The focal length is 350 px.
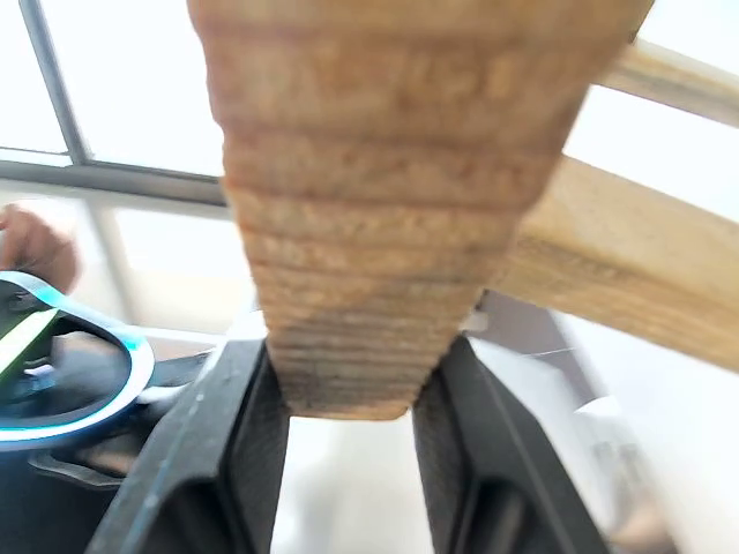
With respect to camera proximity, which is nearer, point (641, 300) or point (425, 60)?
point (425, 60)

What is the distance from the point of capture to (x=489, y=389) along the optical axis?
0.210 feet

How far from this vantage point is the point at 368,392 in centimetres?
7.4

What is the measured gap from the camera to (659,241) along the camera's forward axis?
96 mm

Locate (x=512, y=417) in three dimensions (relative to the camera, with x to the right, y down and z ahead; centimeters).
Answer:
(2.6, 2.1, 6.1)

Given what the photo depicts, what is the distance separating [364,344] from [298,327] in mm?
12

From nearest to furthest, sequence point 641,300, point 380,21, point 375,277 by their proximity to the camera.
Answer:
point 380,21, point 375,277, point 641,300

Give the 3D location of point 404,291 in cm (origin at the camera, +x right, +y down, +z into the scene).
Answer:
(0.6, -0.1, 5.5)

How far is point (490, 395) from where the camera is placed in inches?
2.48

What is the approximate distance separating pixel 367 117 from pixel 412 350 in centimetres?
4.0

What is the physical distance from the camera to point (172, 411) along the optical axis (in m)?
0.06

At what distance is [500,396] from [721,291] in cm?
8.0

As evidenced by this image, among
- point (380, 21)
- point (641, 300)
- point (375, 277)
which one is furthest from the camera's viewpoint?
point (641, 300)

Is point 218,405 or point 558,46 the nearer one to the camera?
point 558,46

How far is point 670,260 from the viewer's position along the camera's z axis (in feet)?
0.30

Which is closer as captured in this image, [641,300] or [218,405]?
[218,405]

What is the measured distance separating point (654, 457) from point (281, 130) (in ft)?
1.09

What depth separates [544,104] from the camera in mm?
36

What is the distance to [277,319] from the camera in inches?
2.29

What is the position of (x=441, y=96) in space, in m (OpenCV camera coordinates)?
(0.008, -0.020, 0.035)

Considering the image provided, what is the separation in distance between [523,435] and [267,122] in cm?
6.0

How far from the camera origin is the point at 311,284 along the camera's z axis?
2.12 inches
